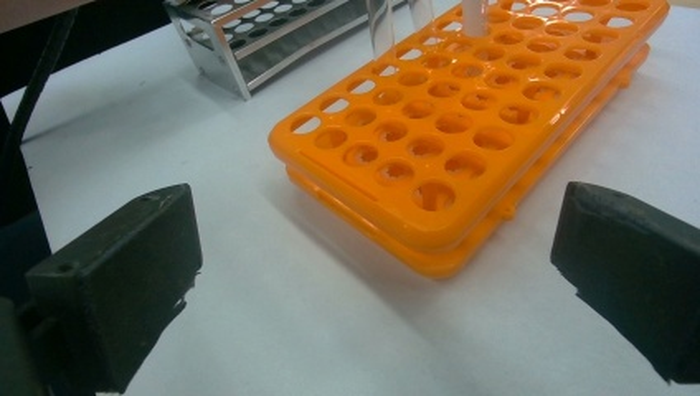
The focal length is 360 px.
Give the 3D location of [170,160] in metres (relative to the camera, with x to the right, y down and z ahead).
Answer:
(-0.144, -0.030, 0.288)

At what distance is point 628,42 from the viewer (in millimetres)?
202

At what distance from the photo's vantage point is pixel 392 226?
0.150 m

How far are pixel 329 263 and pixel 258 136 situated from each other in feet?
0.466

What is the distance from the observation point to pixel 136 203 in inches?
3.07

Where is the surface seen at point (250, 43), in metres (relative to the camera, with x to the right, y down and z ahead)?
(-0.087, -0.134, 0.311)

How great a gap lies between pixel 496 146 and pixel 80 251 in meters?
0.164

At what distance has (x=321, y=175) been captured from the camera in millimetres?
177

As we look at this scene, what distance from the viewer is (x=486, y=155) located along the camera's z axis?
0.161 metres

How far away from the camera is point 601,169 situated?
20.7cm

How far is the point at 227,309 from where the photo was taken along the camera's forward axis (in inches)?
7.41

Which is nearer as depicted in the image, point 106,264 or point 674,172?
point 106,264

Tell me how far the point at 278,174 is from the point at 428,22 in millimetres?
147

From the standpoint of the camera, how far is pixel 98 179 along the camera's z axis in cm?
28.9

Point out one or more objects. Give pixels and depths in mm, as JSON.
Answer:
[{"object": "orange rack", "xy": [463, 124], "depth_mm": 183}, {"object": "metal rack", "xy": [248, 33], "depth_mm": 324}]

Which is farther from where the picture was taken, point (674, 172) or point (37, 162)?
point (37, 162)

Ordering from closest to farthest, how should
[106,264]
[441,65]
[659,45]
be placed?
[106,264]
[441,65]
[659,45]

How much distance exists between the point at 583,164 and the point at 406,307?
0.455 ft
